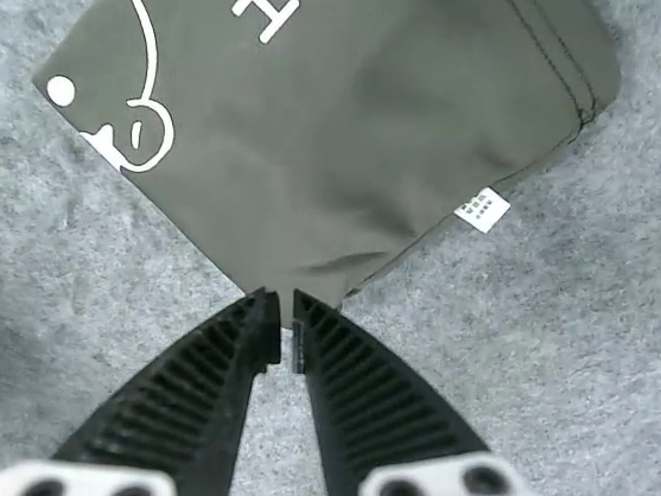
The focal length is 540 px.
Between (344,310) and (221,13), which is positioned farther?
(344,310)

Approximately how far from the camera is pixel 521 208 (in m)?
0.232

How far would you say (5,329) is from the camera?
0.841 ft

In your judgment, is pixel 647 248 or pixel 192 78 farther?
pixel 647 248

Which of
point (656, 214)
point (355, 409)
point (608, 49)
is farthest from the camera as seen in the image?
point (656, 214)

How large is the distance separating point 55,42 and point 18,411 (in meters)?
0.183

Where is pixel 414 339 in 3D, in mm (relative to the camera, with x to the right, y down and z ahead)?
(39, 43, 253)

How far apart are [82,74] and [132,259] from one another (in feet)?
0.268

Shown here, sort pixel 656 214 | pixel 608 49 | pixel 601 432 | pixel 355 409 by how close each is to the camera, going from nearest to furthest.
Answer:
pixel 355 409
pixel 608 49
pixel 656 214
pixel 601 432

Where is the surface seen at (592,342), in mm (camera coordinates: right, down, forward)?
(120, 43, 253)

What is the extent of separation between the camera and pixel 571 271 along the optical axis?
0.791 ft

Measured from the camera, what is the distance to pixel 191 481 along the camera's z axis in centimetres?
8.0

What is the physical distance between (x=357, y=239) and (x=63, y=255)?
137 mm

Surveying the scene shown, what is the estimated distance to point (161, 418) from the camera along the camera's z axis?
0.091 m

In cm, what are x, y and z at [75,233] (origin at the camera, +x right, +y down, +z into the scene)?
(-11.4, -0.7, 23.8)

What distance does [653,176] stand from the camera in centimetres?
22.6

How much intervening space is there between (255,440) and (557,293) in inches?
6.33

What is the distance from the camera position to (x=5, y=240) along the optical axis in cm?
24.0

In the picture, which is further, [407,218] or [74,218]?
[74,218]

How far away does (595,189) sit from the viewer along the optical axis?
0.228m

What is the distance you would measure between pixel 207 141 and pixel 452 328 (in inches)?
5.41

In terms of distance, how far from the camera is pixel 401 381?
10.2 centimetres

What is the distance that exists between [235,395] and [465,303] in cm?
16.1
